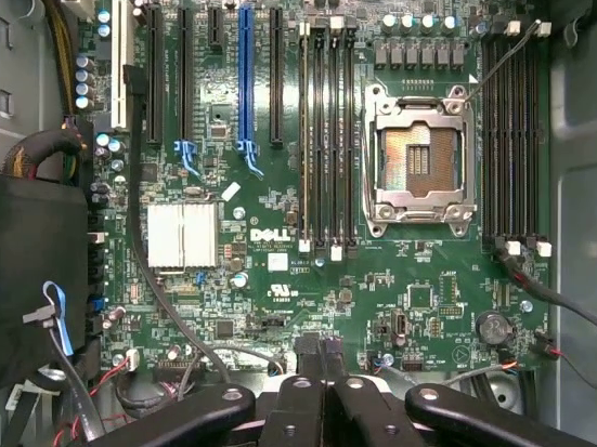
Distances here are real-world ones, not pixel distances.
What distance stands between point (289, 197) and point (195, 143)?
0.07 m

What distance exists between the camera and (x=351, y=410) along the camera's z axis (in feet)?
0.31

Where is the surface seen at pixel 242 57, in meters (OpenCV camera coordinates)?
(-0.037, -0.110, 0.282)

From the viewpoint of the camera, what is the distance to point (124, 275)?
290mm

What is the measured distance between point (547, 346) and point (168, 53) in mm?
320

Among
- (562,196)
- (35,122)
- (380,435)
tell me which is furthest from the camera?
(562,196)

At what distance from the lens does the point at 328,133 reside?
28.9 cm

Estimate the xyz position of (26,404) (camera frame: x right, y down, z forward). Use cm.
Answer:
(-14.9, 9.9, 23.2)

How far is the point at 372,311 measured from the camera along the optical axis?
29.1cm

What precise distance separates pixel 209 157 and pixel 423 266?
0.535 feet

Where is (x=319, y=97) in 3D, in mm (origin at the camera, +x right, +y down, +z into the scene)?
(14, -85, 288)

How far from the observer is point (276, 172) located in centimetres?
29.0

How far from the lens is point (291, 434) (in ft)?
0.27

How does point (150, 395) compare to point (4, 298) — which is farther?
point (150, 395)

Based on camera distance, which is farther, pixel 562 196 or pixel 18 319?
pixel 562 196

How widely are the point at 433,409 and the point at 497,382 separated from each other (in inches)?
9.94

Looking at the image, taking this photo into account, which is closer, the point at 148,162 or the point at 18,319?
the point at 18,319

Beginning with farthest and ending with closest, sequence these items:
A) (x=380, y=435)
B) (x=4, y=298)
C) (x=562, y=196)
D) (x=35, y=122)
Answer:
(x=562, y=196), (x=35, y=122), (x=4, y=298), (x=380, y=435)

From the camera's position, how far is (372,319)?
29.1 cm

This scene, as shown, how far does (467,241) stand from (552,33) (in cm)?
15.7

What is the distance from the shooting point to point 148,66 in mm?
281

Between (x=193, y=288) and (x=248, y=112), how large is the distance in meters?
0.12

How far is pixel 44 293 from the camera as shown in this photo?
0.20 m
